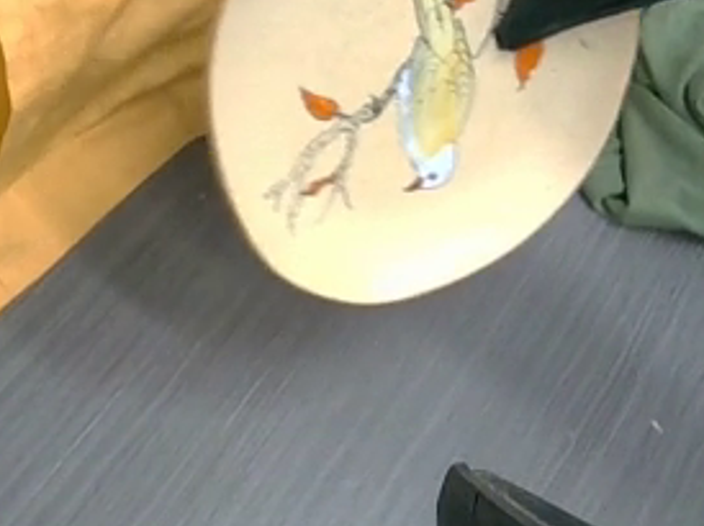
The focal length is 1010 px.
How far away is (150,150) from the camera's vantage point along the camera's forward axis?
553mm

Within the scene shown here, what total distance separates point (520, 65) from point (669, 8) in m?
0.277

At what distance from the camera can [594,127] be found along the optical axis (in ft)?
1.597

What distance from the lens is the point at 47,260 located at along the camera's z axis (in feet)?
1.652

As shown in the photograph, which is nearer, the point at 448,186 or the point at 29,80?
the point at 29,80

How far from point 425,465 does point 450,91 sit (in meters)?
0.192

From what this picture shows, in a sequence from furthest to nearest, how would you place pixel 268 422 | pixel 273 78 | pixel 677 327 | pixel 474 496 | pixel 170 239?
pixel 677 327 > pixel 170 239 > pixel 268 422 > pixel 273 78 > pixel 474 496

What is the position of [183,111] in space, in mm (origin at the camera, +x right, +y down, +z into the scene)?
(-94, -84, 565)

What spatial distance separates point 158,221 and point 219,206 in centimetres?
3.7

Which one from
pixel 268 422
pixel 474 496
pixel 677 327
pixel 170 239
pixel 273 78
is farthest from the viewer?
pixel 677 327

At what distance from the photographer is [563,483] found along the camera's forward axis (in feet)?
1.797

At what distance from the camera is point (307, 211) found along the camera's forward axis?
431 millimetres

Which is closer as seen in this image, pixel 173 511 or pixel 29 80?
pixel 29 80

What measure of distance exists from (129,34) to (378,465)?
247mm

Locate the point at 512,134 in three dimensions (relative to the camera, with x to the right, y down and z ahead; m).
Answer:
(0.069, -0.056, 0.472)

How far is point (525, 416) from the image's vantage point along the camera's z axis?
0.559m

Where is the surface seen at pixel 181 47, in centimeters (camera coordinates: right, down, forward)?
(-9.0, -11.3, 53.3)

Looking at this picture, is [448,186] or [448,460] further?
[448,460]

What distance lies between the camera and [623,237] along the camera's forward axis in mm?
647

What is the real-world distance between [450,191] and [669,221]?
0.230 m

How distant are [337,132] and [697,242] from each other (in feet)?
1.059

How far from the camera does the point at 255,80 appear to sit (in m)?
0.398

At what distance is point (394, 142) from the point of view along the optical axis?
443 millimetres
